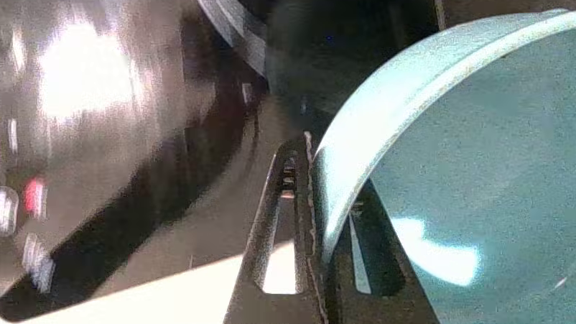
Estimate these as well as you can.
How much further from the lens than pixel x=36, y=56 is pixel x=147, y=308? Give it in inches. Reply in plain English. The camera's distance to pixel x=147, y=308 is greater than its distance to pixel x=36, y=56 by 2.6 inches.
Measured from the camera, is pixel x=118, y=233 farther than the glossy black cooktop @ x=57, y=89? Yes.
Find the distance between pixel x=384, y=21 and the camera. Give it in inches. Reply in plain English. From the viewpoint of this photo, pixel x=384, y=21 is 7.7 inches away.
